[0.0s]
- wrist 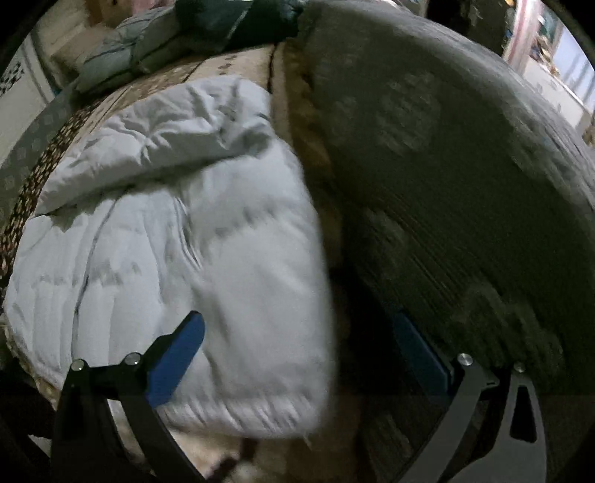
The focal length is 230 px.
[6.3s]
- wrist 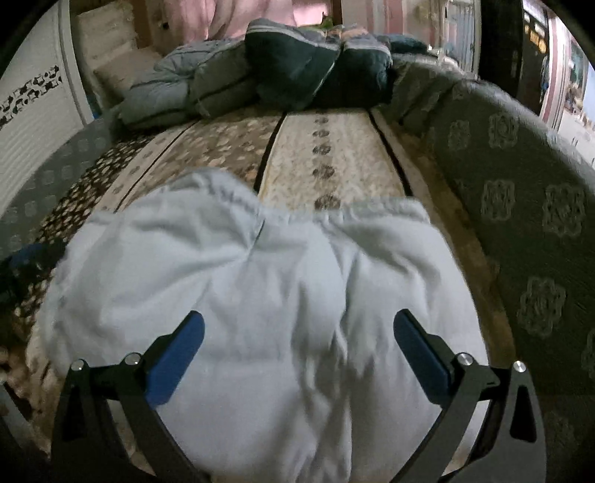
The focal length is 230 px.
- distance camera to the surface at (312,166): 48 cm
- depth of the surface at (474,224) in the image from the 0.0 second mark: 10 cm
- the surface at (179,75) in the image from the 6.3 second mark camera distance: 80 cm
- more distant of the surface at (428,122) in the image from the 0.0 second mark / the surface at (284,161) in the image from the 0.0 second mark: the surface at (284,161) in the image from the 0.0 second mark
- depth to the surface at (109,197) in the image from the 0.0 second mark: 23 cm
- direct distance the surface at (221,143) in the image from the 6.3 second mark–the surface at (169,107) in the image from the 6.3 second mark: 54 cm
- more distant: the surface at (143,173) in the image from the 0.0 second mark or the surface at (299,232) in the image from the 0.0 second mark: the surface at (143,173) in the image from the 0.0 second mark
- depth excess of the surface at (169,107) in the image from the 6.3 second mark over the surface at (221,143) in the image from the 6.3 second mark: 19 cm
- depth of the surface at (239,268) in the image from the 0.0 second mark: 16 cm
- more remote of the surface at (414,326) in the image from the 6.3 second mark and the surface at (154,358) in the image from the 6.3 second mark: the surface at (414,326) in the image from the 6.3 second mark
